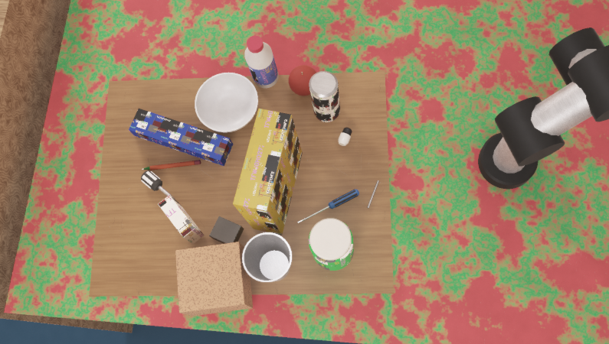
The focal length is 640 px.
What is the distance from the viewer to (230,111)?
1.294 meters

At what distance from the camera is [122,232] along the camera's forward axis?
4.087 feet

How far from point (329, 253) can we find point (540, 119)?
404 mm

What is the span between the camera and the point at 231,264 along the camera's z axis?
1117 mm

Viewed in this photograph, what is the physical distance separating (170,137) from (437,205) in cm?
53.5

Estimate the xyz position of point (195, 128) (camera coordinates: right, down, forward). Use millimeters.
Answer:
(-215, -87, 1255)

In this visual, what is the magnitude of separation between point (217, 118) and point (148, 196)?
20.7cm

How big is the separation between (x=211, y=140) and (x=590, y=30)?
704 mm

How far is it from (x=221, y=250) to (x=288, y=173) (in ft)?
0.599

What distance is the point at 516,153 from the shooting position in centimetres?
103.6

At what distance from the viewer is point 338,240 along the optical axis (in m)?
1.077

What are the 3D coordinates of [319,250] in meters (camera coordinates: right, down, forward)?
(0.025, 0.133, 1.075)

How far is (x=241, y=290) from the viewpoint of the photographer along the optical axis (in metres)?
1.102

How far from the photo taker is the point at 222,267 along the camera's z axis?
111.7 cm

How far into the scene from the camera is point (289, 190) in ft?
3.916

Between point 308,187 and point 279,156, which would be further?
point 308,187

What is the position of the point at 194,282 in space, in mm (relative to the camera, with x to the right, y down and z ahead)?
(-192, 194, 1113)

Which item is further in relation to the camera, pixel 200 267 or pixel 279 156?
pixel 200 267

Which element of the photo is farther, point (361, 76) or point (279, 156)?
point (361, 76)

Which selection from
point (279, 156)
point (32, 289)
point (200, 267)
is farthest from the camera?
point (32, 289)

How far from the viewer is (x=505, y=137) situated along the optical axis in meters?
1.054

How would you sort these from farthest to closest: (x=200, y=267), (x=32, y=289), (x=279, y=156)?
(x=32, y=289) → (x=200, y=267) → (x=279, y=156)

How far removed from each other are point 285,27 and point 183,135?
0.320 m
